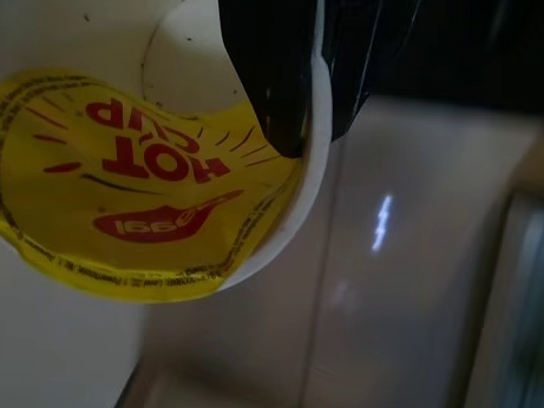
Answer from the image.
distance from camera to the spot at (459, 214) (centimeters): 72.6
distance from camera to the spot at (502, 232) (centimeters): 73.0
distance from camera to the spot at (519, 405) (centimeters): 68.9
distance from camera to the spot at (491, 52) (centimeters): 67.3
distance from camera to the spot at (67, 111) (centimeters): 12.1
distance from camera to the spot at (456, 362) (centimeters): 77.5
